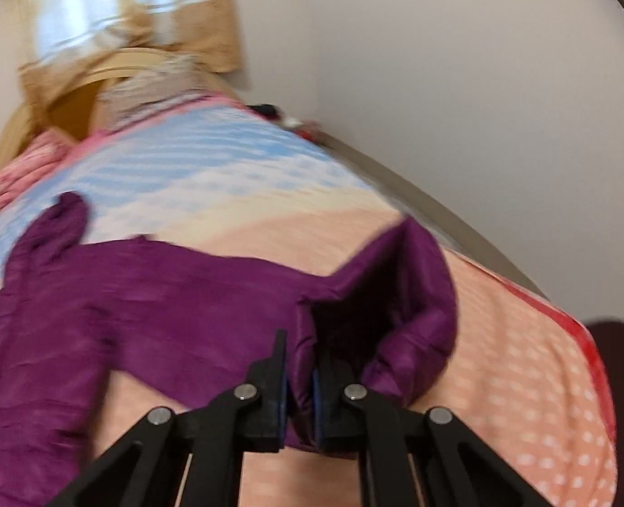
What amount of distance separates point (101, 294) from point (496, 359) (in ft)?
1.491

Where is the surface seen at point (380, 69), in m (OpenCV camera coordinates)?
(0.371, -0.965, 1.197)

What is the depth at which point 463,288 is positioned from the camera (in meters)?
0.306

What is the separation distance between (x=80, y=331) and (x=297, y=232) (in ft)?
1.023

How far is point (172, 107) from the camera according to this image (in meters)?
1.177

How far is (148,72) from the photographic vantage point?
1.152m

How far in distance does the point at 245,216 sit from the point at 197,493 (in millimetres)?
392

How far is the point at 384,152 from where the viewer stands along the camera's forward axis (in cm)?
152.0

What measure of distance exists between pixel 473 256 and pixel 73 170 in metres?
1.860

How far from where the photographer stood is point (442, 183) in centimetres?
124.0

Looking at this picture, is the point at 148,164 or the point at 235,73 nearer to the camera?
the point at 148,164

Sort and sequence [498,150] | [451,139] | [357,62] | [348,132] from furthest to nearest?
[348,132] → [357,62] → [451,139] → [498,150]

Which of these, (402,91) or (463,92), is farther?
(402,91)

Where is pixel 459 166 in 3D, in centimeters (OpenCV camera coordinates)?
(67.2, -40.3, 109.6)

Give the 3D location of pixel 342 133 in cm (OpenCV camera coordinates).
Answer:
(21.4, -82.8, 178.7)

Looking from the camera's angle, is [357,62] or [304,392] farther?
[357,62]

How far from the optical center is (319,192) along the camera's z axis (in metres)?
0.469

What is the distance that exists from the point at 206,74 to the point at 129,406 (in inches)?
70.35

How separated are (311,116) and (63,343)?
82.02 inches

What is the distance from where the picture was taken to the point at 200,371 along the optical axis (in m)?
0.196

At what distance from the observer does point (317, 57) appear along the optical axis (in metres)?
1.583

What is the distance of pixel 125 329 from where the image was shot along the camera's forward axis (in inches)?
9.07

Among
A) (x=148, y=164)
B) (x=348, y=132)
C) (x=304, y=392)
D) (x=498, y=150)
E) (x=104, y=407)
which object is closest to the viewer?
(x=304, y=392)
